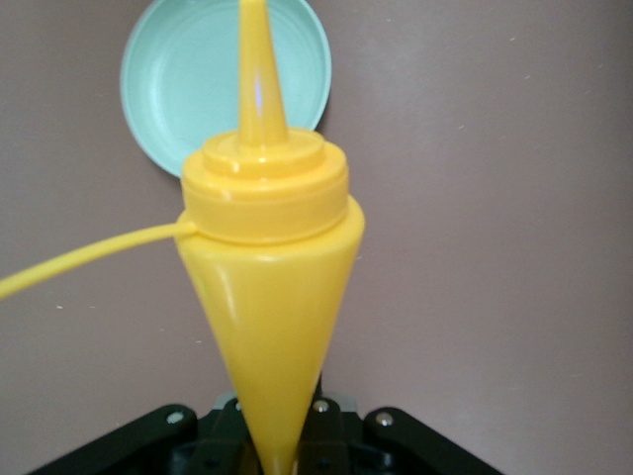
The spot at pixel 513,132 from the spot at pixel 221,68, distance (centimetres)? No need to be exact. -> 28cm
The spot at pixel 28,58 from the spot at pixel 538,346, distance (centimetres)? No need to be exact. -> 58cm
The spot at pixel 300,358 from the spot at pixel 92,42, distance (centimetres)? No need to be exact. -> 44cm
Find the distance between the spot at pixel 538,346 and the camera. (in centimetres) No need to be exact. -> 33cm
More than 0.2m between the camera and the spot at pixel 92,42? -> Yes
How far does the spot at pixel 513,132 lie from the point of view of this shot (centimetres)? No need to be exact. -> 34cm
